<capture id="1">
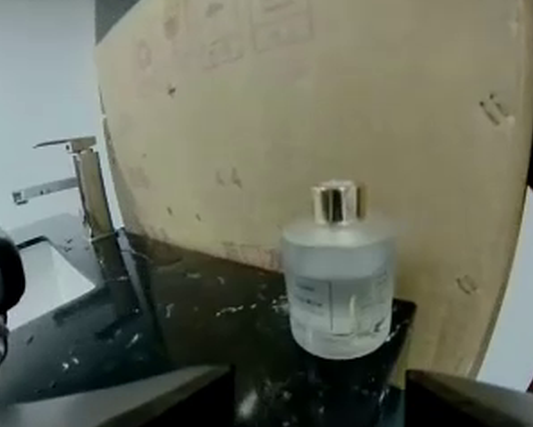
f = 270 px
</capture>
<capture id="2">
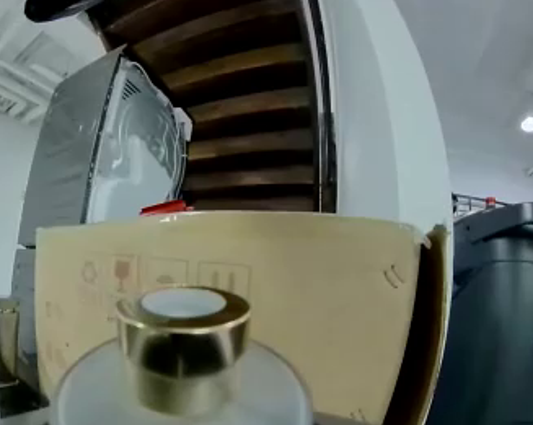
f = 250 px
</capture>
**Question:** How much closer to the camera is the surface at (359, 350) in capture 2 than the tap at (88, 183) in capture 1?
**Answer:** 23.9 centimetres

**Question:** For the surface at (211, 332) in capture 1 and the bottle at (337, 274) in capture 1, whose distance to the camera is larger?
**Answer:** the surface at (211, 332) in capture 1

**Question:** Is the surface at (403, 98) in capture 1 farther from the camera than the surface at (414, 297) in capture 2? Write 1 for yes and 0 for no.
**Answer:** 0

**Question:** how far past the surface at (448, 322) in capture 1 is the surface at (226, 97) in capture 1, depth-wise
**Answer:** approx. 5.0 centimetres

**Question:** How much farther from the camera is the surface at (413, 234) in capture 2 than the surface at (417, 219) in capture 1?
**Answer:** 2.7 centimetres

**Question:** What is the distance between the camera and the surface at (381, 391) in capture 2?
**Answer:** approx. 17.4 centimetres

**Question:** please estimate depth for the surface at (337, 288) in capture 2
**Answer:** approx. 19.7 centimetres

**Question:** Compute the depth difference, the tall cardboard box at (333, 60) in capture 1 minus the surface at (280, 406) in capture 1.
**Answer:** approx. 4.9 centimetres

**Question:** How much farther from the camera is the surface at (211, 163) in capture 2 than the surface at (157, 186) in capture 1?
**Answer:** 165.5 centimetres

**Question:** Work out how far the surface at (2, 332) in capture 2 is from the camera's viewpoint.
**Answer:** approx. 21.4 centimetres

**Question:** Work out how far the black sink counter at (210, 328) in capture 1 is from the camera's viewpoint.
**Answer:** approx. 19.2 centimetres

